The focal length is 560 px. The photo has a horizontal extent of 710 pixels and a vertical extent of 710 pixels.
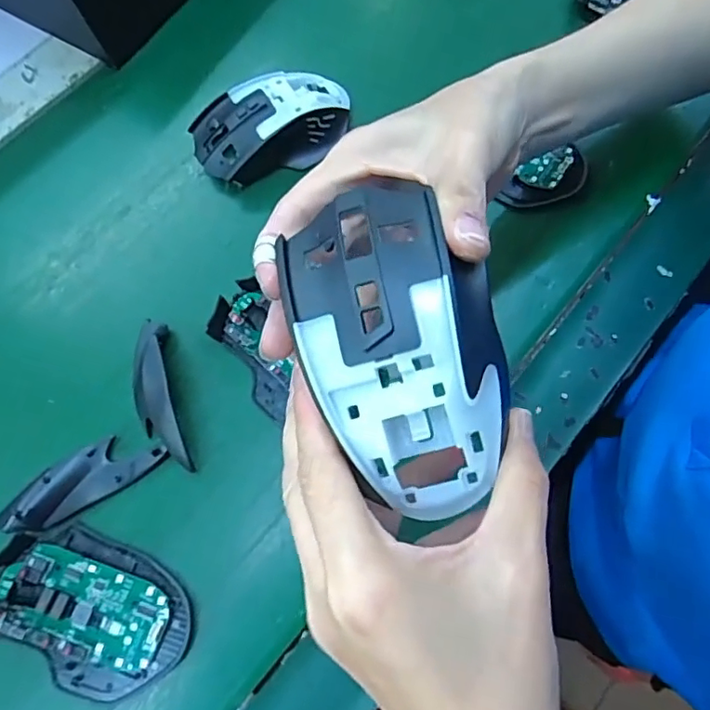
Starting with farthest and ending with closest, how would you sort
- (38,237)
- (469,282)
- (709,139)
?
(38,237) → (709,139) → (469,282)

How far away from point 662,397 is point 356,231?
0.707 ft

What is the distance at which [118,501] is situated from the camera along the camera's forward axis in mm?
347

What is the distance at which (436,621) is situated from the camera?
166mm

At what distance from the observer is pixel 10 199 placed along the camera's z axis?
435 mm

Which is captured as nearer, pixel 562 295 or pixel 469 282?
pixel 469 282

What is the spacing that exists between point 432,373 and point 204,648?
23.4 centimetres

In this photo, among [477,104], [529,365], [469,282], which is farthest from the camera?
[529,365]

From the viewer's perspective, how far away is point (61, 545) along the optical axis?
34.1 cm

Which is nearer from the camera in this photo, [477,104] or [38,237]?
[477,104]

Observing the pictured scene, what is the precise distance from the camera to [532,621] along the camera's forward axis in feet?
0.555

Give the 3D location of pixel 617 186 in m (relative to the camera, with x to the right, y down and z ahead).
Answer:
(0.188, -0.120, 0.384)

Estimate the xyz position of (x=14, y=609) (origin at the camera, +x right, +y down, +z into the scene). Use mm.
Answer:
(-182, 137, 323)

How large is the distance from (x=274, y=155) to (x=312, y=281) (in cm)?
24.0

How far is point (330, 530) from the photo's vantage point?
0.174 metres

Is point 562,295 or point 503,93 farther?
point 562,295

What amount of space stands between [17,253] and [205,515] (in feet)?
0.806

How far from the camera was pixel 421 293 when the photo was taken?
0.581 ft

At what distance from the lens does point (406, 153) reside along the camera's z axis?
22.0cm

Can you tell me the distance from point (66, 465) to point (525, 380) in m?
0.283

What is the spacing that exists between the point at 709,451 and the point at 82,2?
1.615ft

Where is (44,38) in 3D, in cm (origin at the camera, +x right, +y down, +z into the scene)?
(-24.9, -25.6, 47.1)

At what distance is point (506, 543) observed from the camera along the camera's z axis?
0.177 metres
